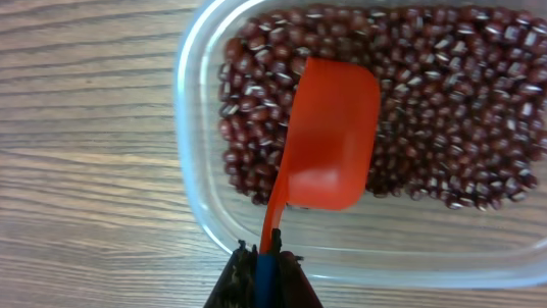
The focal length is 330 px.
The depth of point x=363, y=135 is 0.126 metres.
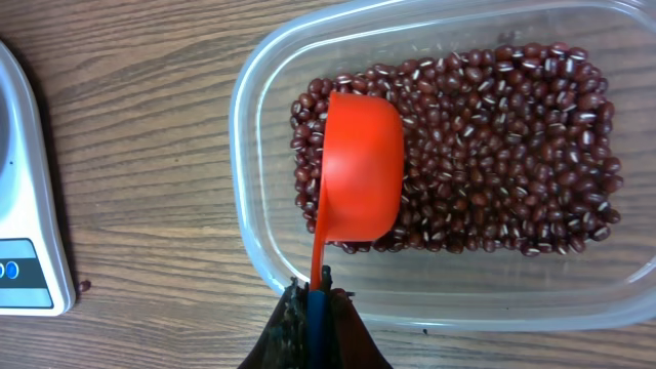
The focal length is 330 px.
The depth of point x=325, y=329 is 0.077 metres.
